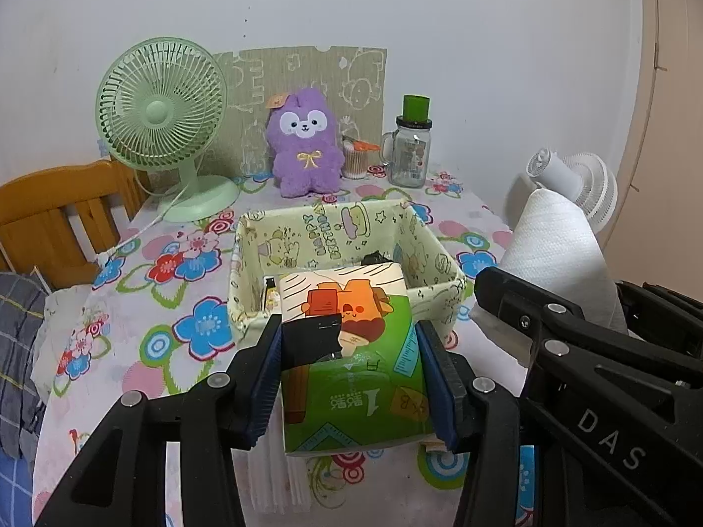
Vertical direction in the photo, the green desk fan at x=161, y=98 to the pale green fabric storage box at x=321, y=236: down.
If the robot picked up the green desk fan at x=161, y=98, it would carry it to the pale green fabric storage box at x=321, y=236 by moving it to the right in the frame.
To place the green desk fan at x=161, y=98 at the purple plush toy at x=302, y=129, the robot would have to move it horizontally to the right in the image.
In this shot, the vertical image direction of the pale green fabric storage box at x=321, y=236 with respect to the purple plush toy at x=302, y=129 is down.
